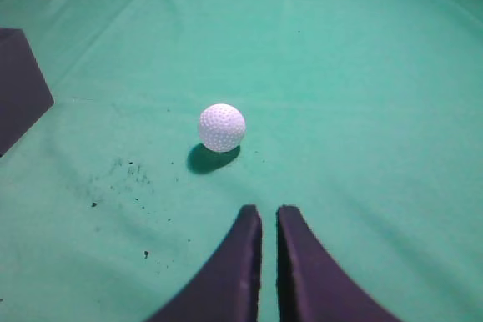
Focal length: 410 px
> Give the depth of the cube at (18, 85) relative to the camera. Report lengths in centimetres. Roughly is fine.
roughly 36 centimetres
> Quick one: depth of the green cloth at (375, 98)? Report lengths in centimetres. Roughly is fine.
roughly 39 centimetres
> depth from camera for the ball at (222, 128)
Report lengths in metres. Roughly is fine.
roughly 0.32 metres
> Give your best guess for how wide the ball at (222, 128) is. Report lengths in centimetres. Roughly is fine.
roughly 4 centimetres
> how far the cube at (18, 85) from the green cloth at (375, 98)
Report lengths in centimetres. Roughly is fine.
roughly 32 centimetres
